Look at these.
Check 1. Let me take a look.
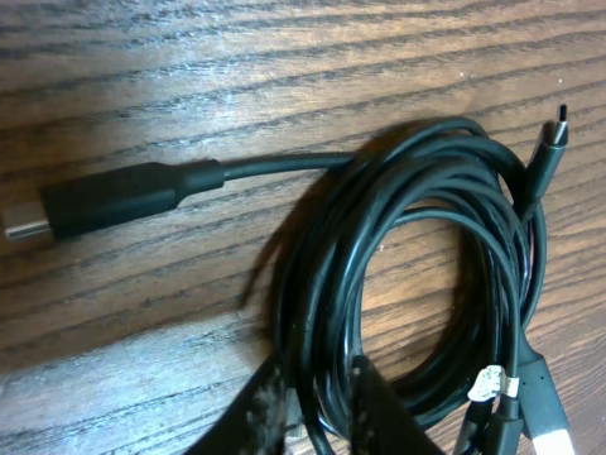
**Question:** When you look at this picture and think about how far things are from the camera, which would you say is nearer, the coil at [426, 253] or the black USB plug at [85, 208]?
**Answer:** the black USB plug

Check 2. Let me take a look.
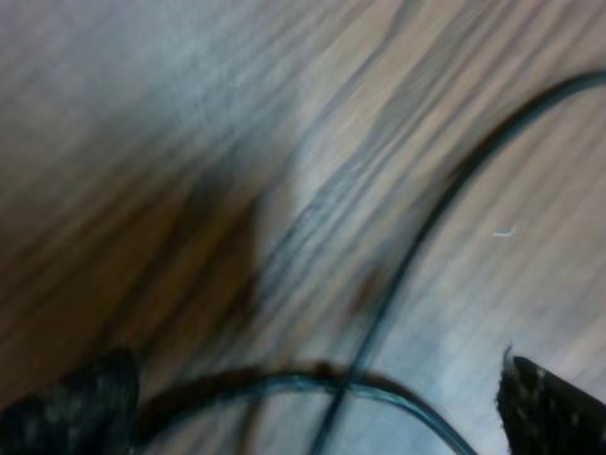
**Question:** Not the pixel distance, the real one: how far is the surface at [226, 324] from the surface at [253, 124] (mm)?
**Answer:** ~52mm

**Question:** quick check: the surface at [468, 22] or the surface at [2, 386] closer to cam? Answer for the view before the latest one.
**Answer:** the surface at [2, 386]

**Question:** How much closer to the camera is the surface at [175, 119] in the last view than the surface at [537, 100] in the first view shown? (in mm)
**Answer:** 48mm

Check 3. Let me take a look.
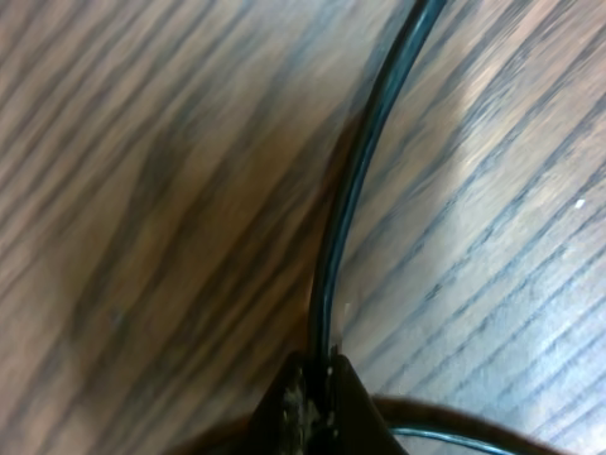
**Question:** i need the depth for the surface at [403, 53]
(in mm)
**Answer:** ~78mm

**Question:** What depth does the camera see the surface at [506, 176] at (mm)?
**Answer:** ~84mm

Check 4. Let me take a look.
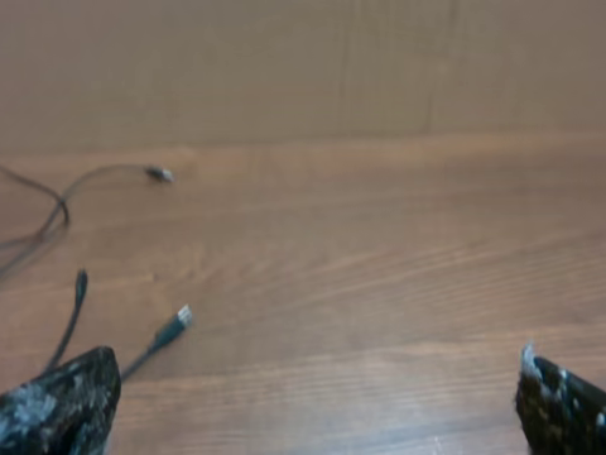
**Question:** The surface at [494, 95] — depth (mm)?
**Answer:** ~638mm

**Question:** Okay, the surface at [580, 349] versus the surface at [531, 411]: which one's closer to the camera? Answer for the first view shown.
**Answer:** the surface at [531, 411]

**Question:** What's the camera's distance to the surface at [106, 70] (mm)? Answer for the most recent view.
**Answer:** ~546mm

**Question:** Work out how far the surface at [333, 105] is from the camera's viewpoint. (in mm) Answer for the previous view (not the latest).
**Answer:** ~82mm

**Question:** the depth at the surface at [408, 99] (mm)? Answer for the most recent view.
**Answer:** ~624mm

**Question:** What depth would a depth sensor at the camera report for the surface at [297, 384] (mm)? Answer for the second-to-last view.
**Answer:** ~75mm

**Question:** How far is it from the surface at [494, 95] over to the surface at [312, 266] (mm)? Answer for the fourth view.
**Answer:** ~434mm

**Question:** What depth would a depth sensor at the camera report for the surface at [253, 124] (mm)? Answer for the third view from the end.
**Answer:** ~104mm

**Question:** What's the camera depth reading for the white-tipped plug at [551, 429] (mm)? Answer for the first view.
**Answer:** ~128mm

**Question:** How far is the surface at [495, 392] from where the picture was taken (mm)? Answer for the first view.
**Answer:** ~130mm

